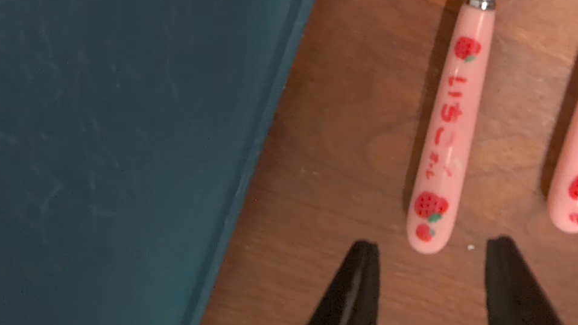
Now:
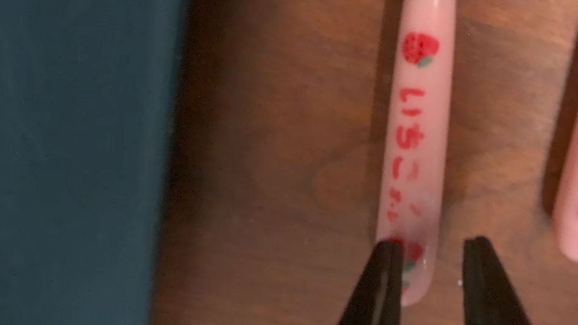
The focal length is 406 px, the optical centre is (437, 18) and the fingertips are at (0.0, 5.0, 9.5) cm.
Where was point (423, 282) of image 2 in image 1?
[445, 232]
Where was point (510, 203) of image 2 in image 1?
[516, 182]
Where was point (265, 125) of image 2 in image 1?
[340, 97]
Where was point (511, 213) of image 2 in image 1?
[515, 191]
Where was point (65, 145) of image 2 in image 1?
[195, 93]
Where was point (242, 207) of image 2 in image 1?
[309, 161]
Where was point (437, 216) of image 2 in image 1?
[461, 180]
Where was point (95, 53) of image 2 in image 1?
[233, 27]
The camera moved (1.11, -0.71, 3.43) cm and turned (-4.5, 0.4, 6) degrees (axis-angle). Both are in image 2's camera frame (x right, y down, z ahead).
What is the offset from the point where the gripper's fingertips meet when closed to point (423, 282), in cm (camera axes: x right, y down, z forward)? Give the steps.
Match in image 1: (445, 232)
Lens distortion: small
With the camera's turn undone = (445, 232) rotated by (4.5, -0.4, -6) degrees = (462, 191)
Disparity in y = 191 - 282 = -91 px
Pixels from centre = 191 - 18 = 173 px
Depth = (focal length * move down - pixels from centre * move ahead) / disparity = (406 * (-0.71) - 173 * 3.43) / (-91) = (-288.26 - 593.39) / (-91) = -881.65 / (-91) = 9.7 cm
Right of the camera ≈ -0.3 cm
Down from the camera ≈ 5.9 cm
From the fingertips = (right, down, depth) - fingertips = (-0.3, 5.9, 9.7) - (0.0, 5.0, 9.5) = (-0.3, 0.9, 0.2) cm
Between the fingers? yes
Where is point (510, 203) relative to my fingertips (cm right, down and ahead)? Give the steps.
Match in image 1: (516, 182)
Lens distortion: small
With the camera's turn undone = (516, 182) rotated by (4.5, -0.4, -6) degrees = (526, 137)
Disparity in y = 137 - 203 = -66 px
Pixels from centre = 137 - 18 = 119 px
Depth = (focal length * move down - pixels from centre * move ahead) / disparity = (406 * (-0.71) - 119 * 3.43) / (-66) = (-288.26 - 408.17) / (-66) = -696.43 / (-66) = 10.6 cm
Right of the camera ≈ 1.9 cm
Down from the camera ≈ 4.5 cm
From the fingertips = (right, down, depth) - fingertips = (1.9, 4.5, 10.6) - (0.0, 5.0, 9.5) = (1.9, -0.5, 1.1) cm
Between the fingers? maybe
